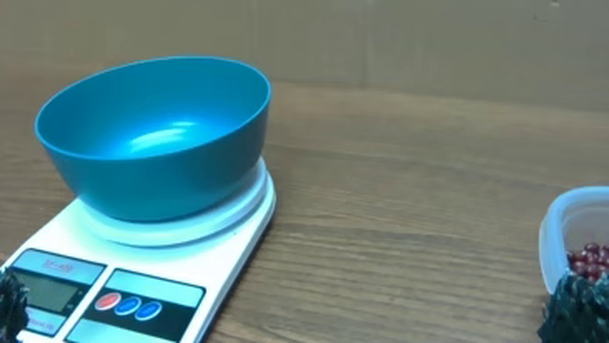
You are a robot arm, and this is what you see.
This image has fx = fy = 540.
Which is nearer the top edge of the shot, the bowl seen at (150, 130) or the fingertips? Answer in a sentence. The bowl seen at (150, 130) is nearer the top of the shot than the fingertips.
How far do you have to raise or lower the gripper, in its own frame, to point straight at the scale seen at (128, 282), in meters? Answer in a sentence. For the arm to point straight at the scale seen at (128, 282), its up/down shift in the gripper frame is 0.171 meters down.
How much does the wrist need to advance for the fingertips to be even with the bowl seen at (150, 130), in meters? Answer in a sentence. Along where the gripper points, the separation between its tips and the bowl seen at (150, 130) is 0.339 meters.
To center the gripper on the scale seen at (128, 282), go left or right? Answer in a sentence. Relative to the gripper, the scale is on the left.
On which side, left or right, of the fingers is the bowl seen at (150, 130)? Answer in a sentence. The side of the gripper that the bowl seen at (150, 130) is on is the left.
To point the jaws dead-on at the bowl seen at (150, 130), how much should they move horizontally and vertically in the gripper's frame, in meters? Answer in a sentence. The alignment correction needed for the bowl seen at (150, 130) in the gripper's frame is 0.121 meters left and 0.142 meters down.
